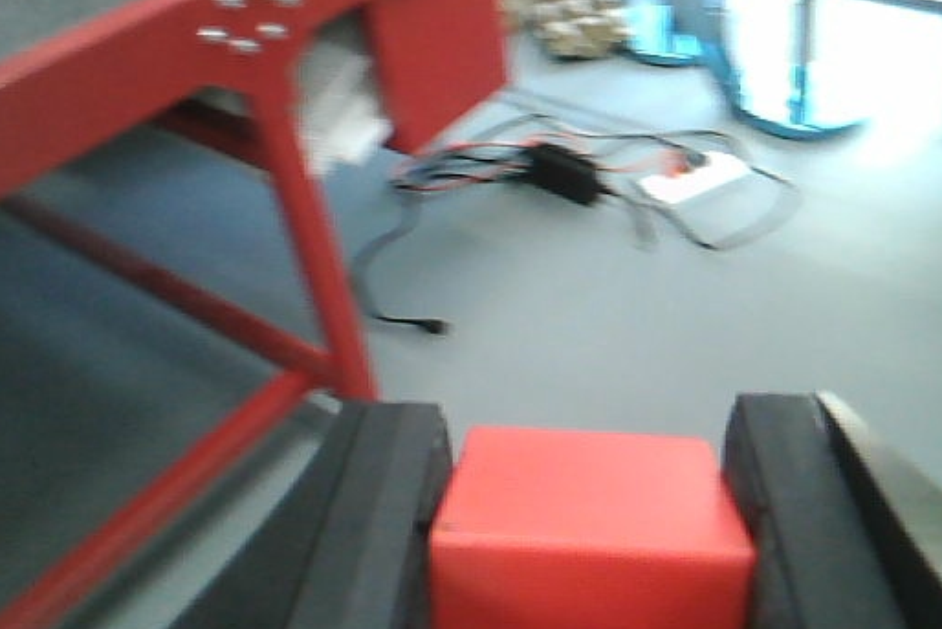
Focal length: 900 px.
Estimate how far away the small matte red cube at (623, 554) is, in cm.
8.9
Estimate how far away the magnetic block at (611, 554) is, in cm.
8.9
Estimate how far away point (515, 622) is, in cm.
9.1
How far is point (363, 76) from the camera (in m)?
1.194
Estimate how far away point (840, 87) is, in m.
2.073
